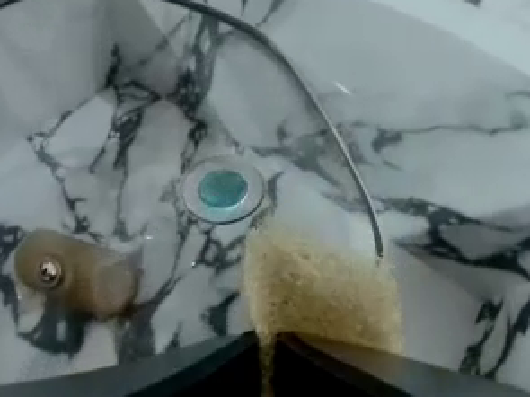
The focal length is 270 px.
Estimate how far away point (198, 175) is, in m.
0.200
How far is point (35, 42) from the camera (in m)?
0.177
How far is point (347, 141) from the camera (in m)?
0.146
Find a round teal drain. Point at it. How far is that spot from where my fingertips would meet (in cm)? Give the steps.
Where the fingertips would meet: pixel (251, 327), depth ≈ 10.7 cm
Round teal drain: pixel (223, 187), depth ≈ 19.4 cm
Ahead = object depth - fingertip depth = 19.4 - 10.7 = 8.7 cm
Right of the fingertips ≈ -2.6 cm
Down from the fingertips ≈ -6.2 cm
Straight-line distance = √(ahead² + right² + down²) = √(8.7² + (-2.6)² + (-6.2)²) = 11.0 cm
